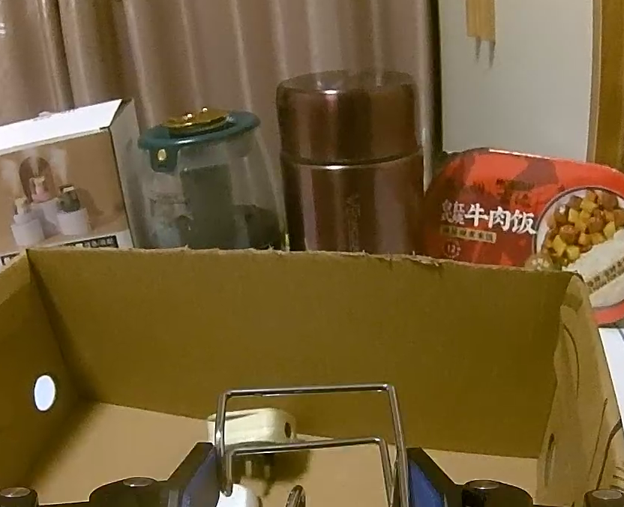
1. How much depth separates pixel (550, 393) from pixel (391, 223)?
0.153 meters
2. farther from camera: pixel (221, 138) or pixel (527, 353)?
pixel (221, 138)
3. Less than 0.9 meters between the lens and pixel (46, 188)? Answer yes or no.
yes
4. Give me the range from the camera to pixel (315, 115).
0.406 meters
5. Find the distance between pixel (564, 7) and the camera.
0.530 meters
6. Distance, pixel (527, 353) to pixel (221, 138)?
0.278 meters
